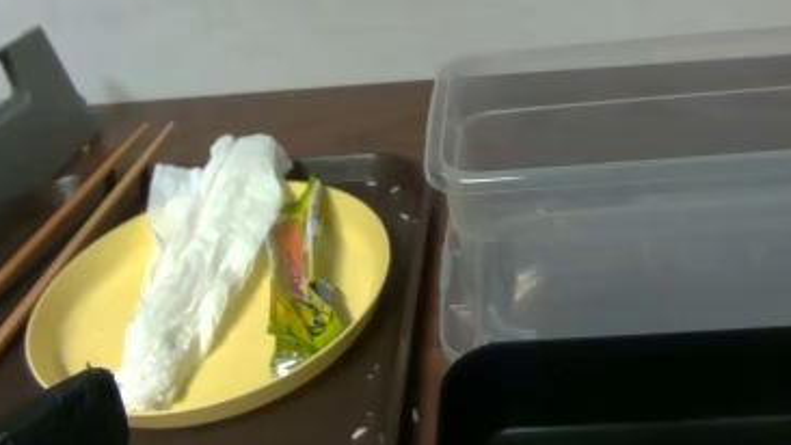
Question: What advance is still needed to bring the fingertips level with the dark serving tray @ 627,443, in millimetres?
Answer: Looks like 139 millimetres.

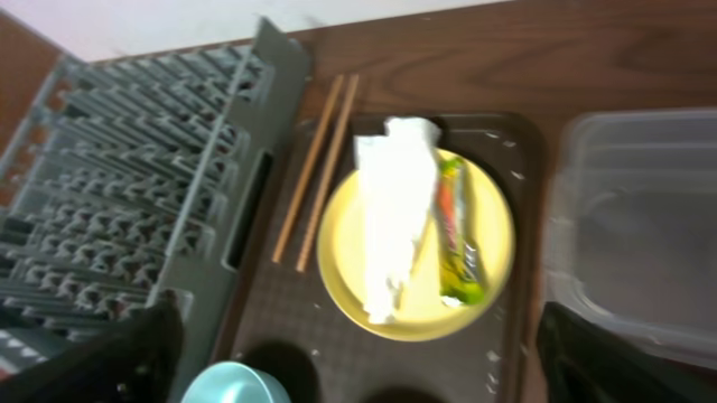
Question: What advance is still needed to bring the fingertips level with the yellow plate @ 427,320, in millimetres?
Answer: Looks like 177 millimetres.

